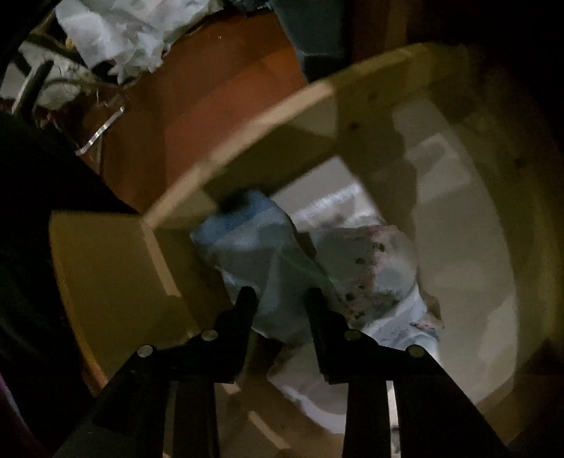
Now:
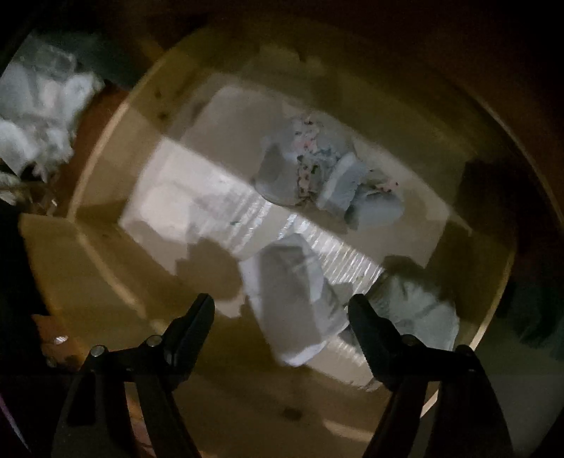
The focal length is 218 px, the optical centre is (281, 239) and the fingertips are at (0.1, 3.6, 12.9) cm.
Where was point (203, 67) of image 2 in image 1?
[424, 88]
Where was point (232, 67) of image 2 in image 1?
[452, 112]
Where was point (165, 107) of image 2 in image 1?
[366, 117]
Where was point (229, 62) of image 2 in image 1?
[450, 100]
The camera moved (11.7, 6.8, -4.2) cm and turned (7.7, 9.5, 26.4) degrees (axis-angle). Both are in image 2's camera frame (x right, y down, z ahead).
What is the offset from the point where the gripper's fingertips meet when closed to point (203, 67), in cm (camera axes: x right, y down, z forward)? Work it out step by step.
Match in image 1: (424, 88)
Lens distortion: too large to triangulate
Estimated depth ≈ 16.1 cm
Right of the camera ≈ -8.0 cm
Down from the camera ≈ -17.7 cm
Offset = (right, down, depth) - fingertips = (-8.0, -17.7, 16.1) - (0.1, 3.6, 12.9) = (-8.1, -21.3, 3.2) cm
Would the fingertips close on that exact spot? no
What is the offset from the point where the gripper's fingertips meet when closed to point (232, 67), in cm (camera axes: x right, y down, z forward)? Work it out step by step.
Match in image 1: (452, 112)
Lens distortion: too large to triangulate
Estimated depth ≈ 18.5 cm
Right of the camera ≈ -5.5 cm
Down from the camera ≈ -19.5 cm
Offset = (right, down, depth) - fingertips = (-5.5, -19.5, 18.5) - (0.1, 3.6, 12.9) = (-5.6, -23.1, 5.6) cm
Would the fingertips close on that exact spot? no
